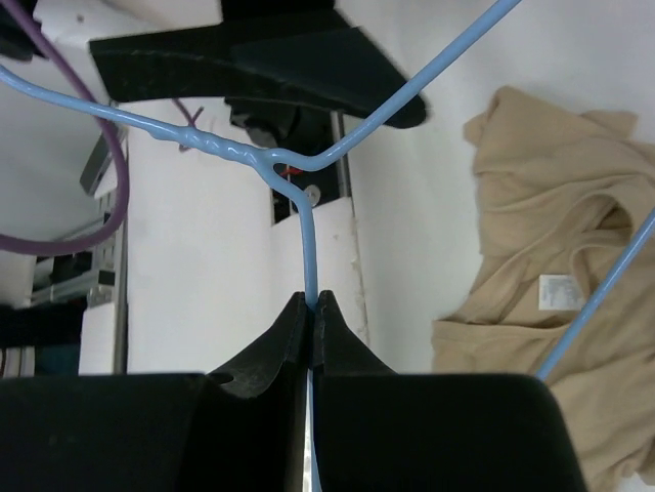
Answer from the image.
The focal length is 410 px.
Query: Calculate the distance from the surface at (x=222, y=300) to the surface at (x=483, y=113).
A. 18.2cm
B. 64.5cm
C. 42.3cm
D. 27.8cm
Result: C
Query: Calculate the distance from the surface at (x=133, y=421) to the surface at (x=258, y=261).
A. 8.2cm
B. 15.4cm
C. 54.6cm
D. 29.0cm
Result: C
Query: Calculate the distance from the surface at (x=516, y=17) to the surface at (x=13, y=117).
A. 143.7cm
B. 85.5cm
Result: B
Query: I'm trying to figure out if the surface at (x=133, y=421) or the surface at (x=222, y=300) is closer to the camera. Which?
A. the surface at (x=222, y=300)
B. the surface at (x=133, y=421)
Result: B
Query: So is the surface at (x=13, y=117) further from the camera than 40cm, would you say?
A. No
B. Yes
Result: B
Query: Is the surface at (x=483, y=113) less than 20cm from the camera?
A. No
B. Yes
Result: A
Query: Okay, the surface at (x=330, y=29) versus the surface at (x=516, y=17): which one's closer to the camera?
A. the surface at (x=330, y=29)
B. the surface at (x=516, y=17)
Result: A
